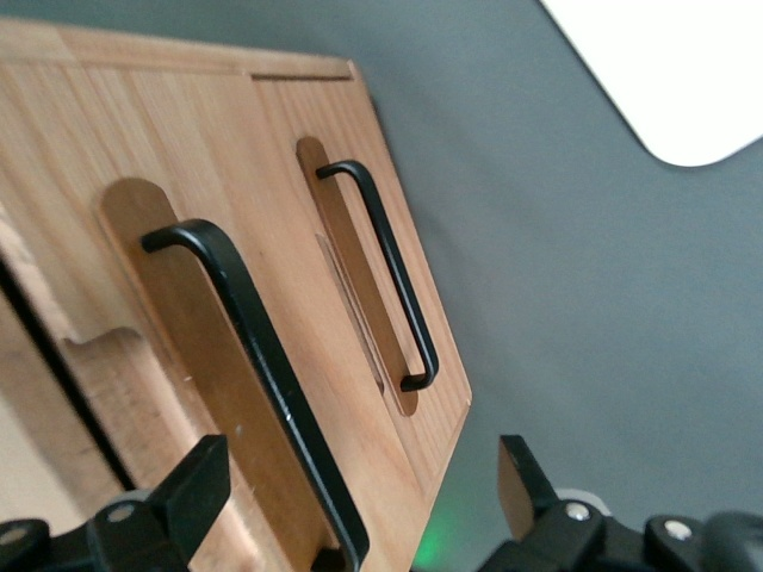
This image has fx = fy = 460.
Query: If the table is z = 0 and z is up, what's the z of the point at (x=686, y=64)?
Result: 0mm.
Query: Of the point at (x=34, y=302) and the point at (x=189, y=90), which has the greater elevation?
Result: The point at (x=34, y=302).
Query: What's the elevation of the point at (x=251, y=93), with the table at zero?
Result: 168mm.
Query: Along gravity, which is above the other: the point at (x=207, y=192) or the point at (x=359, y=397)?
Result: The point at (x=207, y=192).
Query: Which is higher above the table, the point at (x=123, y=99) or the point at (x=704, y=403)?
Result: The point at (x=123, y=99).
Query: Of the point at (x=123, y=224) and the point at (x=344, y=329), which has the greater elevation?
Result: The point at (x=123, y=224).
